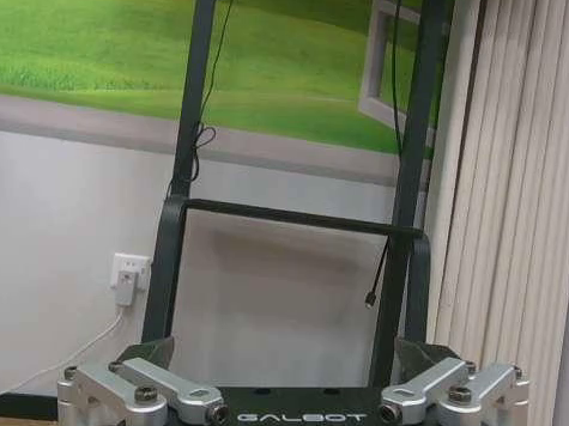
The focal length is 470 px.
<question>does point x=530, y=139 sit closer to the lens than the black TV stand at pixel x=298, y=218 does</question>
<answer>No</answer>
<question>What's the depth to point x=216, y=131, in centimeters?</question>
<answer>Around 116.1 cm</answer>
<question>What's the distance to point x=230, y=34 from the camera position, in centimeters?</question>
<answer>Around 116.5 cm</answer>
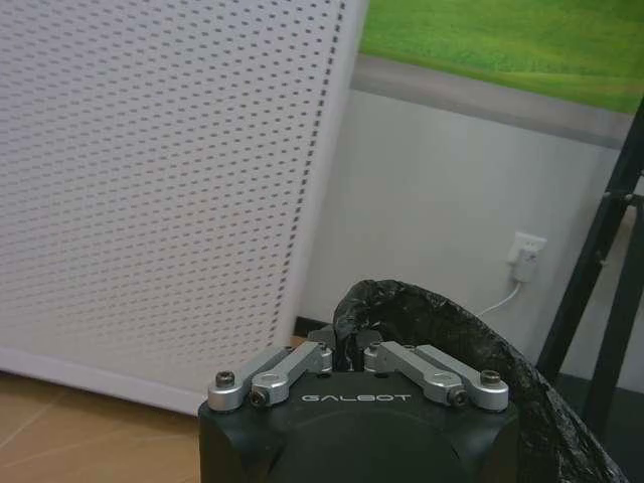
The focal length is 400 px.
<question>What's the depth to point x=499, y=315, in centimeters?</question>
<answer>Around 109.9 cm</answer>
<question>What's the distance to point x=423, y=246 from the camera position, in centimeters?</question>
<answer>Around 106.8 cm</answer>
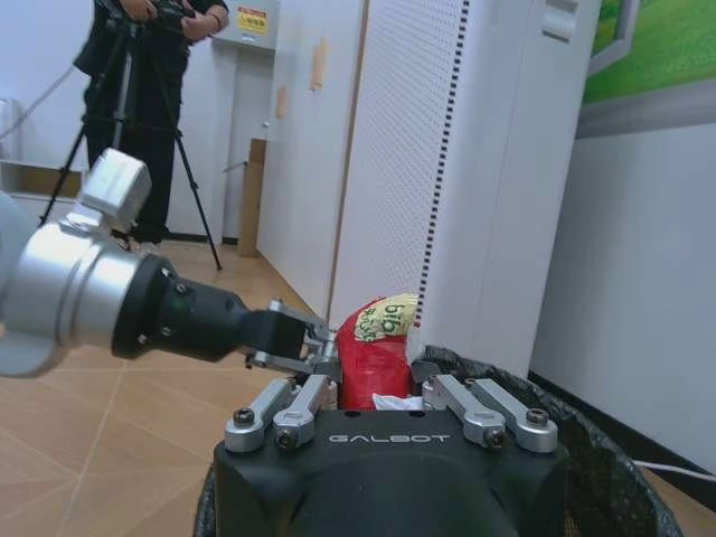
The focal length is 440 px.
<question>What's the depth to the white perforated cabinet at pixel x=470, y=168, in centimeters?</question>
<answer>Around 78.2 cm</answer>
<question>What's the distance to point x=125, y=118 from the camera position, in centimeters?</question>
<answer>Around 168.3 cm</answer>
